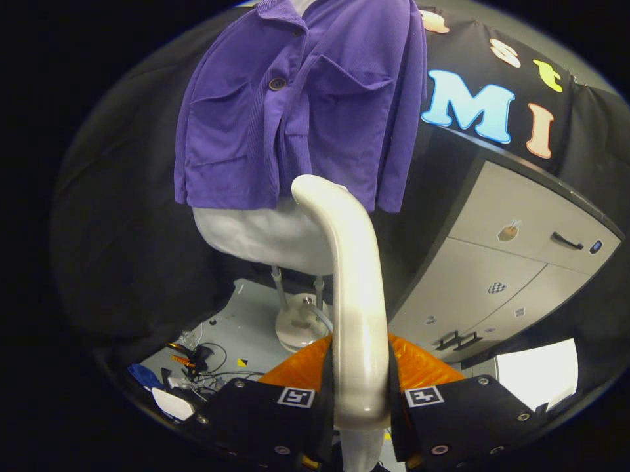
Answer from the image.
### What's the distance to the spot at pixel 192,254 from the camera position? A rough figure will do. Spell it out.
eighty-seven centimetres

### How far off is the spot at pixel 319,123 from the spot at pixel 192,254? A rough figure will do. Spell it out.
eighty-nine centimetres

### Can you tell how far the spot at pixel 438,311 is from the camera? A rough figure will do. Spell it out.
forty-one centimetres

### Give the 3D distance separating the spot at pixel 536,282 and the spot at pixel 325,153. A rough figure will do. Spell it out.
forty-nine centimetres

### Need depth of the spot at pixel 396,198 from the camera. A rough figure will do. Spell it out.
twenty-eight centimetres

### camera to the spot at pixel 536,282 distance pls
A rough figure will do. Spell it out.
twenty-five centimetres

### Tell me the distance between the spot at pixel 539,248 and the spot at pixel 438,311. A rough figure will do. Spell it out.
twenty-nine centimetres

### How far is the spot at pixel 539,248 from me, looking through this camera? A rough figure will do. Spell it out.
twenty-one centimetres

